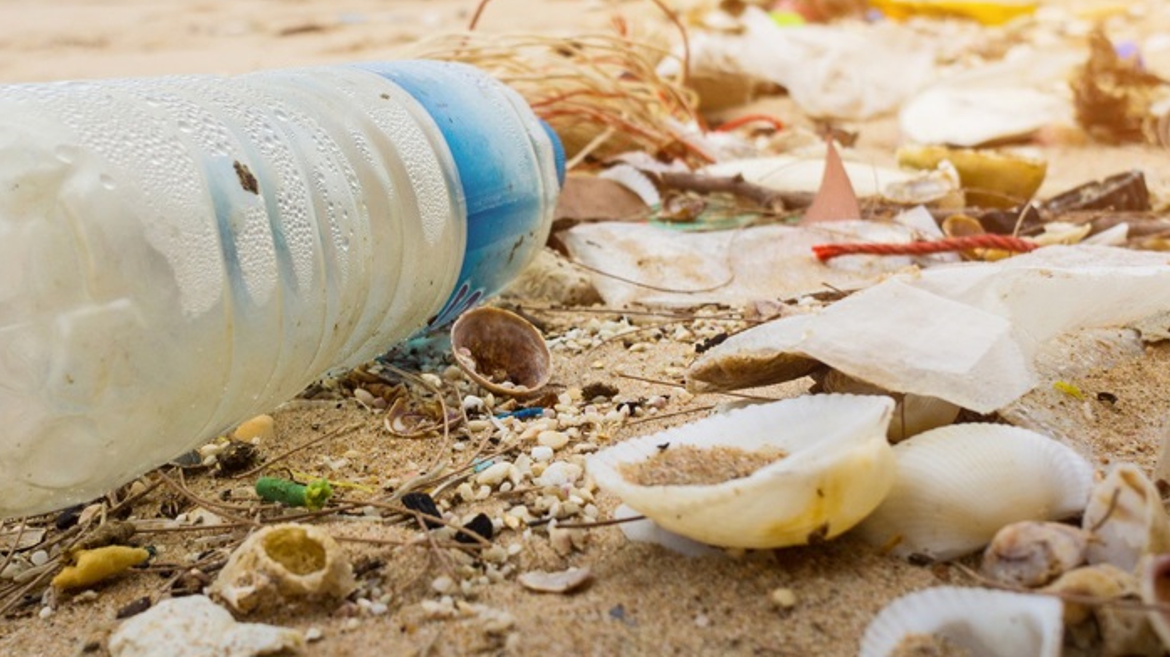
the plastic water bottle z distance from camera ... 0.270 metres.
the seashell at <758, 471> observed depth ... 0.247 metres.
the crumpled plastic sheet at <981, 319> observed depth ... 0.289 metres.
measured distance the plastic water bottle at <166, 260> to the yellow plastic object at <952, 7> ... 0.771 metres.
